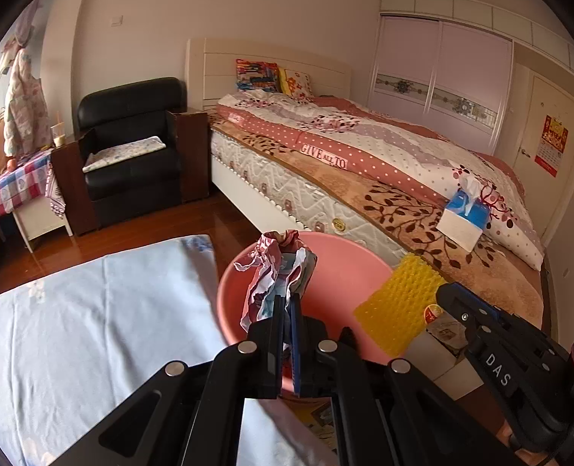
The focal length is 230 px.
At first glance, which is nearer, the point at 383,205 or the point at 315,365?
the point at 315,365

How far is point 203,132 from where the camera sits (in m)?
1.160

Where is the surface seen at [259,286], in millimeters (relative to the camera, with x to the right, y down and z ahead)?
(-17, 33, 139)

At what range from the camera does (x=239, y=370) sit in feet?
0.212

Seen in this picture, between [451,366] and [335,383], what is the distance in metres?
0.582

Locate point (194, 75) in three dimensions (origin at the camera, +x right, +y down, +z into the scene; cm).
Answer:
(-70.0, -120.4, 138.3)

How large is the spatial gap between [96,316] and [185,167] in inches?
45.53

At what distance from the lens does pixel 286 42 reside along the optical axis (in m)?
1.623

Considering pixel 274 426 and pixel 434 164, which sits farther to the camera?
pixel 434 164

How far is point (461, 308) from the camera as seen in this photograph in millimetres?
121

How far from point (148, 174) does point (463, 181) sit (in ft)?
4.358

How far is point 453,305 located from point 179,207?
4.651 feet

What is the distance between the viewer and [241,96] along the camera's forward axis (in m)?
1.323

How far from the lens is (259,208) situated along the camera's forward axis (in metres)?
0.992

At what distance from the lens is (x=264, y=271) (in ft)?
0.462

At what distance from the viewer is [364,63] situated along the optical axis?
2.264m

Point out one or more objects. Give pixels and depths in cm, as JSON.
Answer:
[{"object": "pink bin", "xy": [342, 266], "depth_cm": 35.0}]

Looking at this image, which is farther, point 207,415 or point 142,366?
point 142,366
